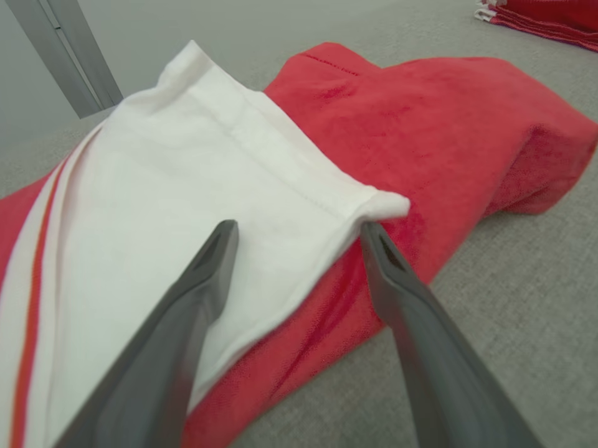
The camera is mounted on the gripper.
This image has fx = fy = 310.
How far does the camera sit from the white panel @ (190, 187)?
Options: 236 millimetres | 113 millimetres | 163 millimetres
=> 113 millimetres
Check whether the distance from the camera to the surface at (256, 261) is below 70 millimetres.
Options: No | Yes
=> No
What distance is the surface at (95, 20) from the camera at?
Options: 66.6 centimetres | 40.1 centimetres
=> 40.1 centimetres
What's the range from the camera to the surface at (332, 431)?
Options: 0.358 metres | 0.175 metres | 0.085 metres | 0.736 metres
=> 0.085 metres
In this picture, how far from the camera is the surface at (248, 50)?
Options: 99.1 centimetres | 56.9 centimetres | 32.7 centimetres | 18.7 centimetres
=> 56.9 centimetres
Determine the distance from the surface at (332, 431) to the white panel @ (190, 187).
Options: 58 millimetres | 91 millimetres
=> 91 millimetres
